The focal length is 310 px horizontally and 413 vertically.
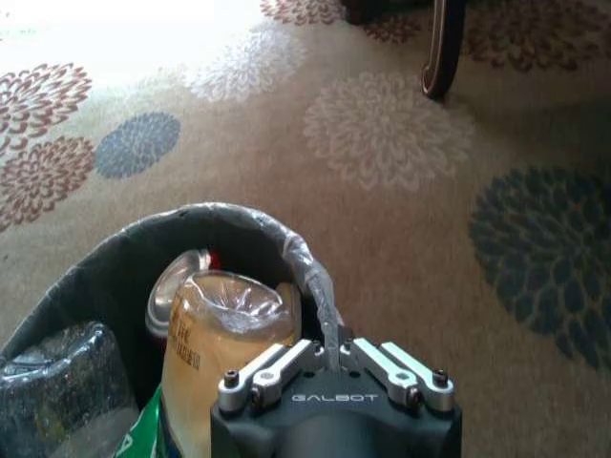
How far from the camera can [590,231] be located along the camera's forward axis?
0.581 meters

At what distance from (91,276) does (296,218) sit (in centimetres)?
46.7

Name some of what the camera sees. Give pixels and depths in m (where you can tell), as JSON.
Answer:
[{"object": "clear plastic bottle", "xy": [224, 333]}, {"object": "crumpled dark wrapper", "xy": [63, 378]}, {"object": "trash bin", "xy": [304, 262], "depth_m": 0.203}, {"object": "can", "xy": [174, 291]}]

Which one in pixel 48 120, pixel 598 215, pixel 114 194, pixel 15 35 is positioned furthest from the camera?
pixel 15 35

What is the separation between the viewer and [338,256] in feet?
1.977

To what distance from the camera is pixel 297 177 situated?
741mm

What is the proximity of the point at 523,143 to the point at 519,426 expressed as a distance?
530 millimetres

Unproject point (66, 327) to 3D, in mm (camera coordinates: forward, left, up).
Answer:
(211, 167, -48)

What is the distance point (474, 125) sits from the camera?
790 mm

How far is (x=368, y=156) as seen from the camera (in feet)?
2.499

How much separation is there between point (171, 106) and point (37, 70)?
29.34 inches

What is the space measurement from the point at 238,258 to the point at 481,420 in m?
0.392

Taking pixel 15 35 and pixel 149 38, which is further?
pixel 15 35

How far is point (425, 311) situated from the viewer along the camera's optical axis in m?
0.523

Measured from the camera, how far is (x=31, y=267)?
66.1cm

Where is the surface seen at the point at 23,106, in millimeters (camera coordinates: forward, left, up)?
(1087, 1008, 339)

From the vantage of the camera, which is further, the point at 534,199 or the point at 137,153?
the point at 137,153

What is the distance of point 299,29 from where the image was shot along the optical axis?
1241 mm
